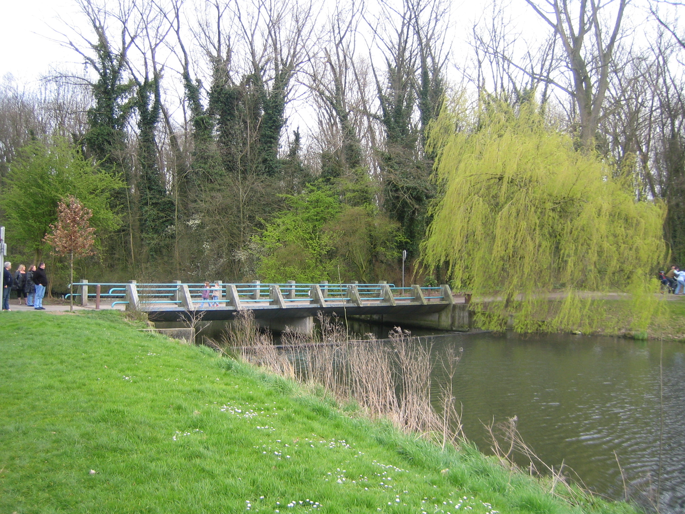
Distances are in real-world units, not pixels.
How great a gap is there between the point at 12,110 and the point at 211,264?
1870 centimetres

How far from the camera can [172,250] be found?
103 ft

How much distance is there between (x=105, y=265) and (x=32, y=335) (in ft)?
80.2

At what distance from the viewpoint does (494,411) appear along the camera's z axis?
10.7m

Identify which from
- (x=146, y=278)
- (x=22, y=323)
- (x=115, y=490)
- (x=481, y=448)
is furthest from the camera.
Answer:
(x=146, y=278)

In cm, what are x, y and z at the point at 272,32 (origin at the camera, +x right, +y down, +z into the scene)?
(-457, -1465, 3234)

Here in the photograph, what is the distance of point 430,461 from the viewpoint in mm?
5113

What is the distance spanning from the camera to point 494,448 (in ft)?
28.0

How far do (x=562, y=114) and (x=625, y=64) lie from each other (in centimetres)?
405

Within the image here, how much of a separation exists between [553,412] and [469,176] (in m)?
7.66

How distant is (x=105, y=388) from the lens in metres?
6.29

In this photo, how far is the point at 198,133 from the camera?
30.8m

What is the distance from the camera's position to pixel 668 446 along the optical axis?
29.3ft

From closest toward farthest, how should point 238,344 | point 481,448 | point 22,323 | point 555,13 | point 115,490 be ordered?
1. point 115,490
2. point 481,448
3. point 22,323
4. point 238,344
5. point 555,13

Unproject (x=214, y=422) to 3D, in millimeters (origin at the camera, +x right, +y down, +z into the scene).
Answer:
(-1376, 1782, 5348)

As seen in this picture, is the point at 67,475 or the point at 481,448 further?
the point at 481,448

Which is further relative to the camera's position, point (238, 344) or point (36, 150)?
point (36, 150)

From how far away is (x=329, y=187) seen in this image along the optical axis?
28.5m

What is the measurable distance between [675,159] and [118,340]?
32.2m

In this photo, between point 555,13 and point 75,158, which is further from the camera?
point 75,158

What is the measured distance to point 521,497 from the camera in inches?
182

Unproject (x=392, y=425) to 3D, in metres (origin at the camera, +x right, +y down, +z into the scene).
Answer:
(0.67, 2.25, 6.63)

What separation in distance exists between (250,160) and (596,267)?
22.1m
